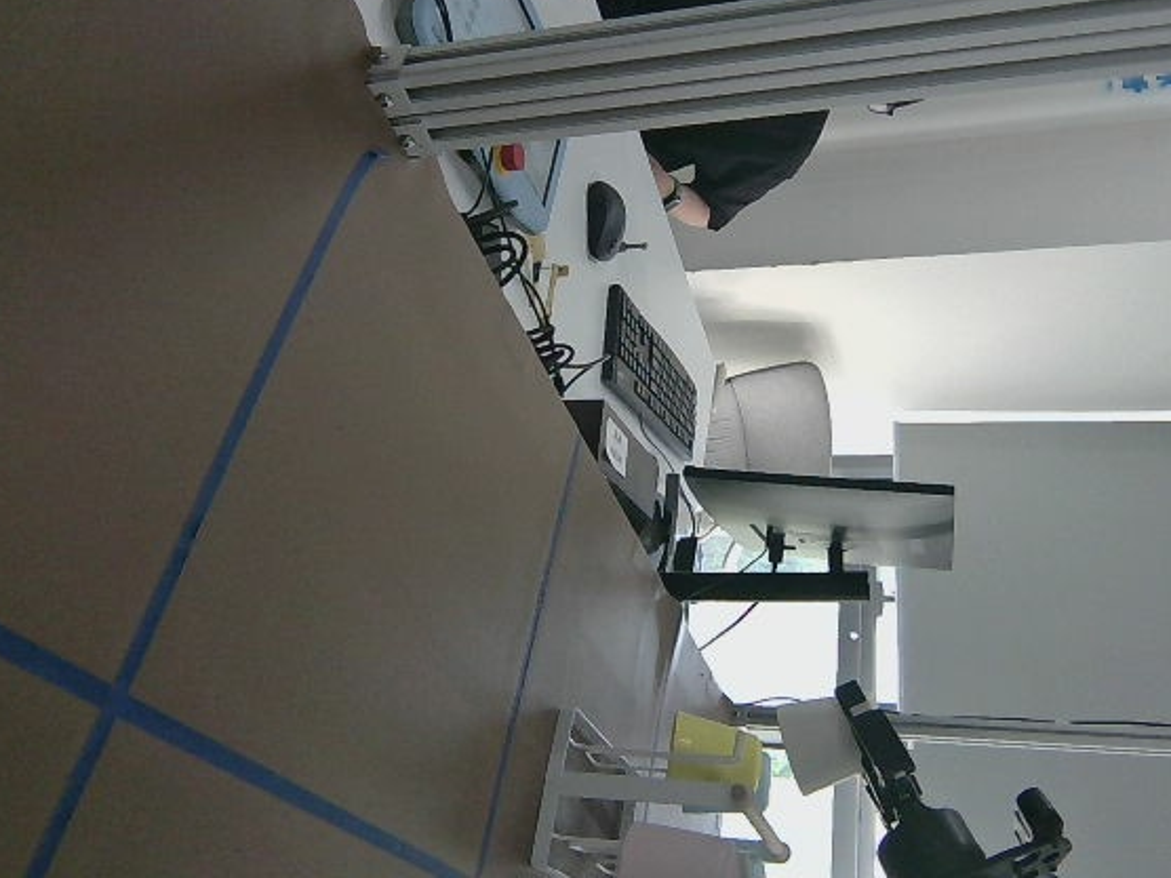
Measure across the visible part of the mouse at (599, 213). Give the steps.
Actual span ≈ 8.9 cm
Edges: (588, 191), (618, 251)
Span in pixels = √((618 − 588)² + (251 − 191)²) = 67 px
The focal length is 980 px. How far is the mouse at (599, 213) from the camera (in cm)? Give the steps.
Distance from the camera = focal length × actual span / span in pixels = 980 × 8.9 / 67 = 130.2 cm
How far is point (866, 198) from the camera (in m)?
2.53
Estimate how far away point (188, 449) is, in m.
0.46
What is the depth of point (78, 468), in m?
0.40
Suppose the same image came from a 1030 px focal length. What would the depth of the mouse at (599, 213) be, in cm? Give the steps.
Distance from the camera = focal length × actual span / span in pixels = 1030 × 8.9 / 67 = 136.8 cm
